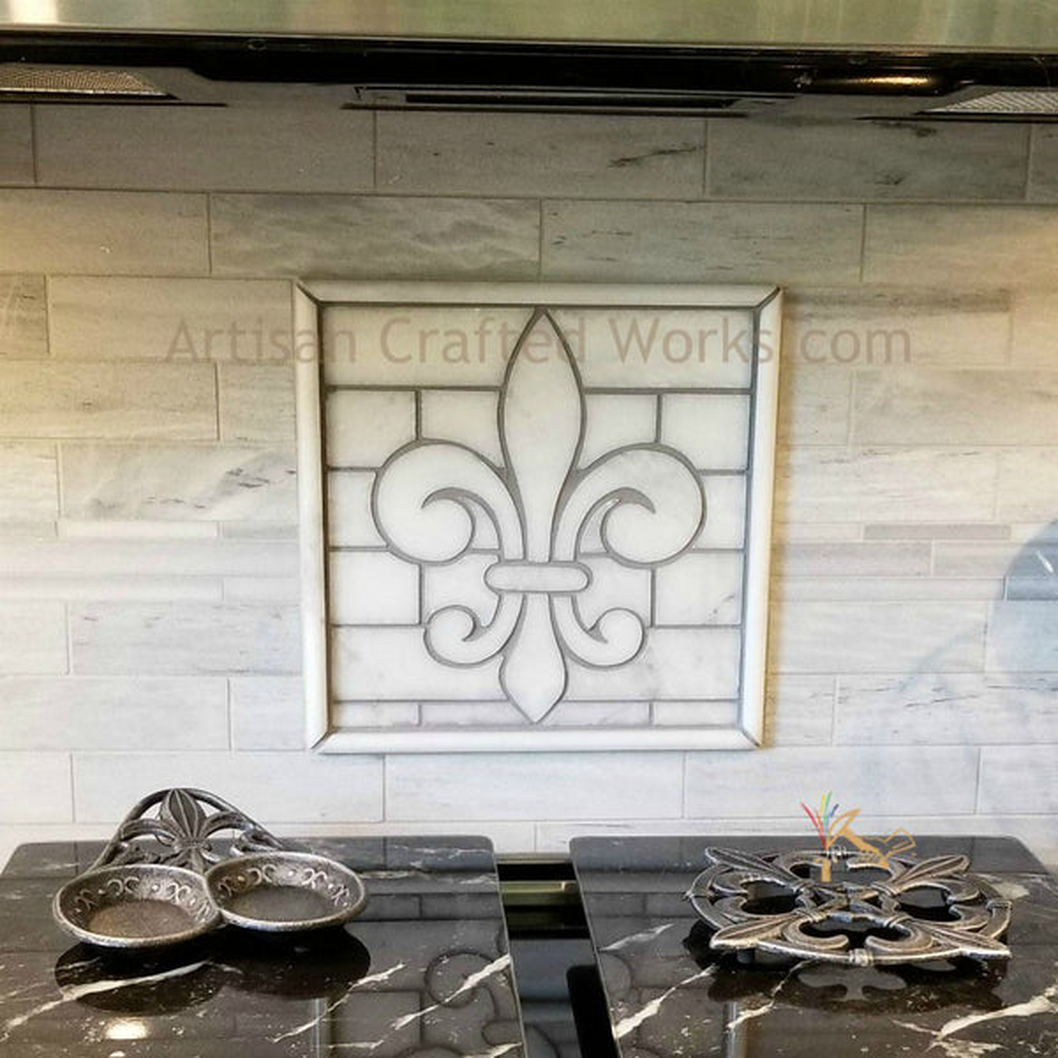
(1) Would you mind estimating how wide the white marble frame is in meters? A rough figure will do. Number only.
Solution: 0.4
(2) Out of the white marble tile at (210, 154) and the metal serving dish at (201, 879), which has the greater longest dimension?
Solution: white marble tile
